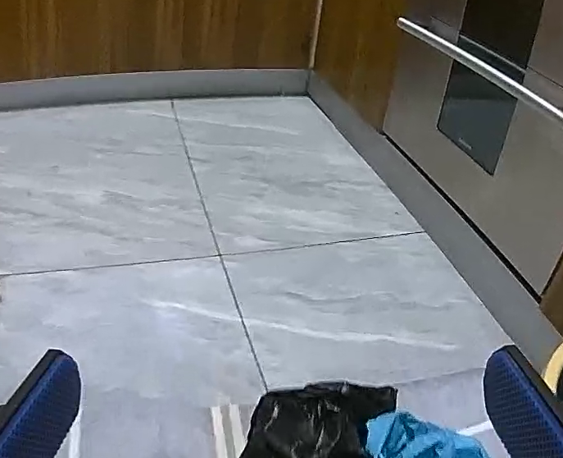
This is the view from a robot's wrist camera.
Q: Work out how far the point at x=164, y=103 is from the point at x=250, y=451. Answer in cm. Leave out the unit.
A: 129.8
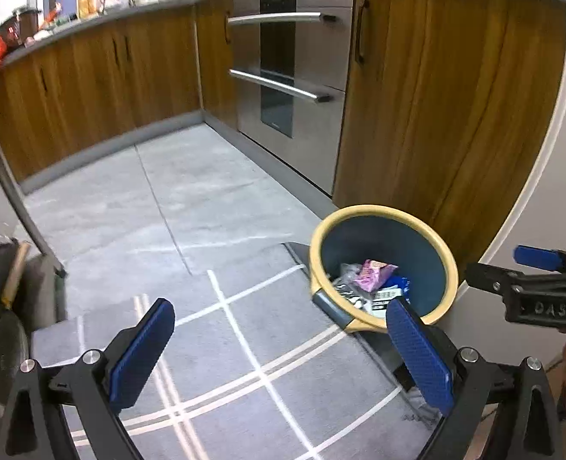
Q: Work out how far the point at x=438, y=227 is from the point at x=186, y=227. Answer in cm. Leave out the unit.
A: 72.3
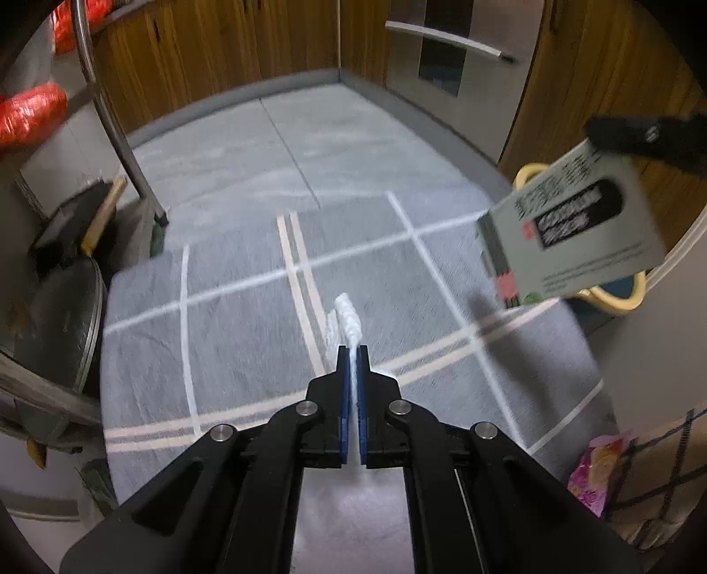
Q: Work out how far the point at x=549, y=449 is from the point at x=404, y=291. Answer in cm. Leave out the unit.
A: 20.7
